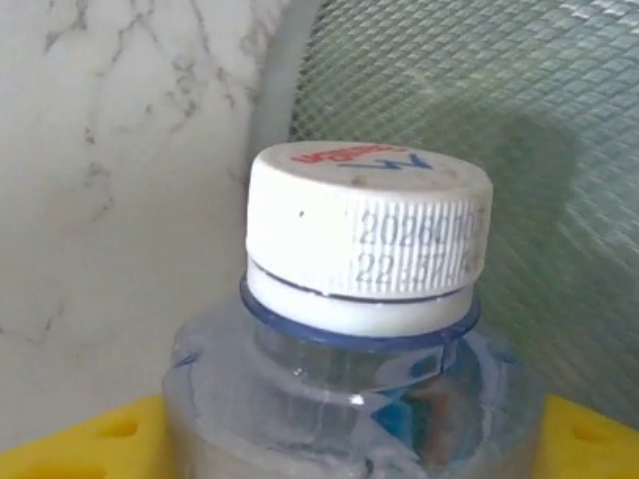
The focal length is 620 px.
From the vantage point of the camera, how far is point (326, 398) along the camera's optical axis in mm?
75

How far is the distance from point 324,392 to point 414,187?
0.03 meters

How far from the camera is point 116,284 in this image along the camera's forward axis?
6.03 inches

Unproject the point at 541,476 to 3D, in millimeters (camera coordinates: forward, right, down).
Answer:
(72, 27, 29)

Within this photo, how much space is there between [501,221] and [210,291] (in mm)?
90

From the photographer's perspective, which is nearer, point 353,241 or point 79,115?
point 353,241

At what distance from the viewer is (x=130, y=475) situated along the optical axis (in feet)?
0.23

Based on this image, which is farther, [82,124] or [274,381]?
[82,124]

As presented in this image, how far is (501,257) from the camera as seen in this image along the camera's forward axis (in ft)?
0.37

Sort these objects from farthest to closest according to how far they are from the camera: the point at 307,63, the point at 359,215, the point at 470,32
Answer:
the point at 307,63, the point at 470,32, the point at 359,215

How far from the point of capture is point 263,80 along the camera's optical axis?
0.553 ft

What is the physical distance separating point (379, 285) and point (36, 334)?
4.00 inches

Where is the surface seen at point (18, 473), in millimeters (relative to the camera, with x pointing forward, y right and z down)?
(71, -34, 27)

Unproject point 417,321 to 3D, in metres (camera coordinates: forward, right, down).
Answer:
(0.075, 0.012, 0.010)

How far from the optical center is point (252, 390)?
0.08 m

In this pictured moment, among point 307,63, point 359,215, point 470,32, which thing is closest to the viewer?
point 359,215

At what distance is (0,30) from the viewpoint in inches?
4.91

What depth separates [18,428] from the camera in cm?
14.4

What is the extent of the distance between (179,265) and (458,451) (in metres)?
0.11

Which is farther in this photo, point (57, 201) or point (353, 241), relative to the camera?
point (57, 201)

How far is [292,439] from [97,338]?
0.10 meters

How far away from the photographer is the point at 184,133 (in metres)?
0.16
